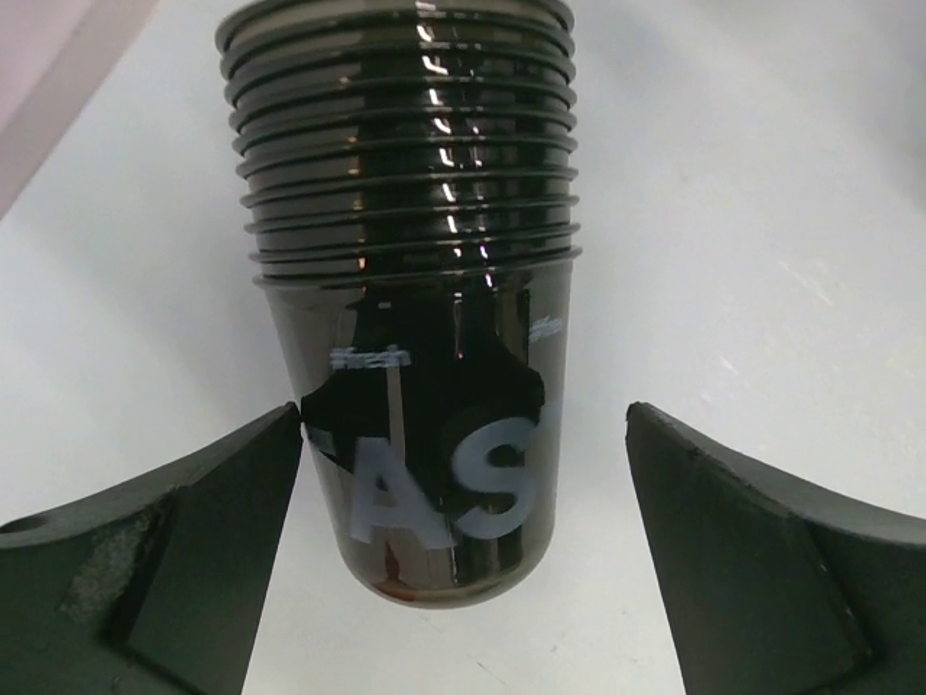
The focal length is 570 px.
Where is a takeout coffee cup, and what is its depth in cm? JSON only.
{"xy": [433, 275], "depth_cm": 11.6}
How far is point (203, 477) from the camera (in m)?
0.095
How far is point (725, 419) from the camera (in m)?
0.193
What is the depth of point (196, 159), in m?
0.205
